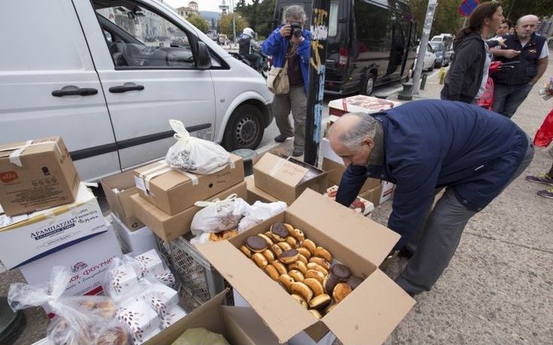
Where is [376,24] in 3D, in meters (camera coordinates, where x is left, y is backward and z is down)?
(-2.41, -6.73, -3.57)

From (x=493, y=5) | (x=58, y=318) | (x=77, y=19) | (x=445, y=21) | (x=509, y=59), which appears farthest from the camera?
(x=445, y=21)

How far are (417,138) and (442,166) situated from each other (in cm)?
34

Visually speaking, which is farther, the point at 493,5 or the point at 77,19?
the point at 493,5

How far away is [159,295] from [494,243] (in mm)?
2791

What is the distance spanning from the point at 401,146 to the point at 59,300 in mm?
1945

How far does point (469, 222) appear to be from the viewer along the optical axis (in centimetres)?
280

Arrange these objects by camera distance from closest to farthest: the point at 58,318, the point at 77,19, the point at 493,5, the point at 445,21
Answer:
the point at 58,318 < the point at 77,19 < the point at 493,5 < the point at 445,21

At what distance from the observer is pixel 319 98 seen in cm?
261

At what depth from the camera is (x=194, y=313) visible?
4.20 ft

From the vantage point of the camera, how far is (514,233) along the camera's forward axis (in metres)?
2.66

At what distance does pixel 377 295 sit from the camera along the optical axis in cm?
123

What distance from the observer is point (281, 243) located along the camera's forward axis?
169cm

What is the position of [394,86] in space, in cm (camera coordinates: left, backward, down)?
(-432, -1022, -316)

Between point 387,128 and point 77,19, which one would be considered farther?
point 77,19

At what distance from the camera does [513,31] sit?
12.6 ft

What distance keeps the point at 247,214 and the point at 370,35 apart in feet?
20.6

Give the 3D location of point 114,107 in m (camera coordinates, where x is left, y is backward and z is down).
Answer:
(1.41, -2.43, -0.56)

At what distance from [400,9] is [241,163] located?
835 centimetres

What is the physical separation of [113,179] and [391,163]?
2.12 metres

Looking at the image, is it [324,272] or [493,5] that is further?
[493,5]

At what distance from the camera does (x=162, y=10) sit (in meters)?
2.74

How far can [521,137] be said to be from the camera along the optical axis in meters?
1.63
